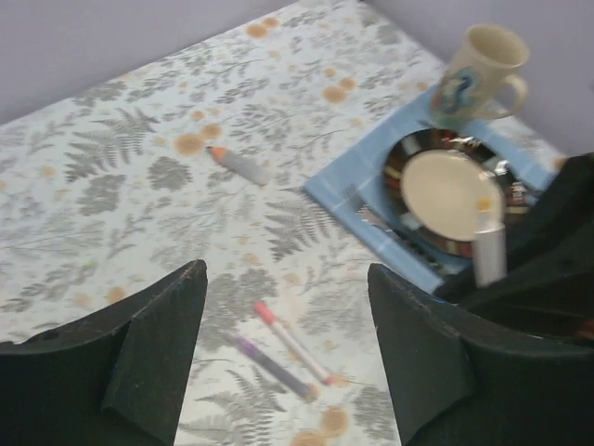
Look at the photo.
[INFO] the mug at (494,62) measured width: 119mm.
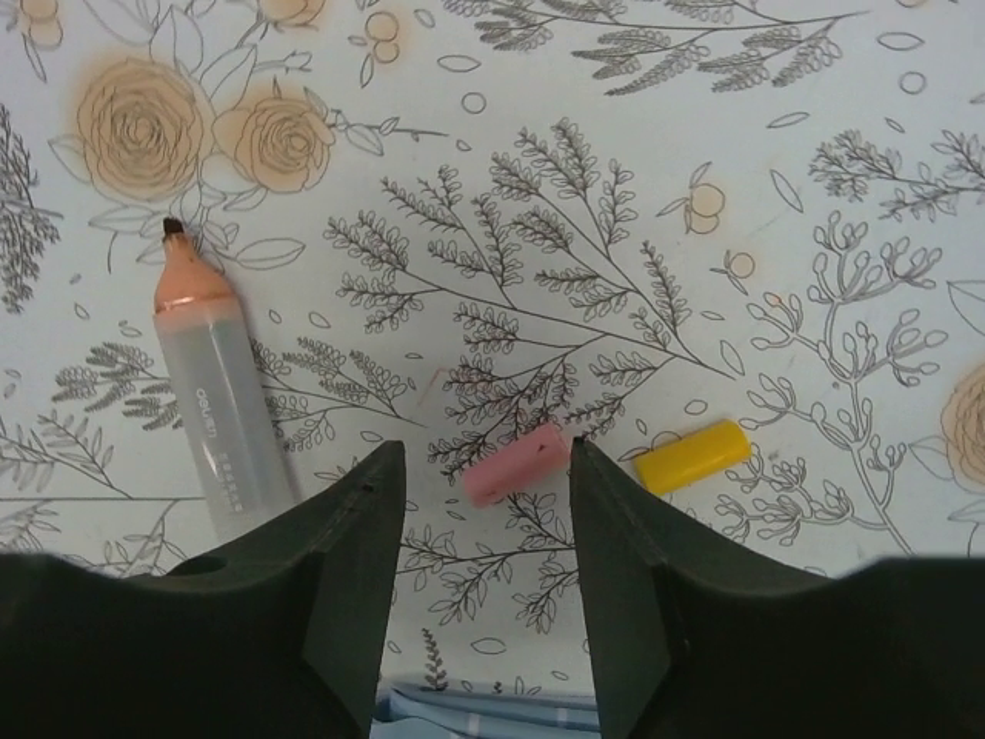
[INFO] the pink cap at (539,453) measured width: 12mm.
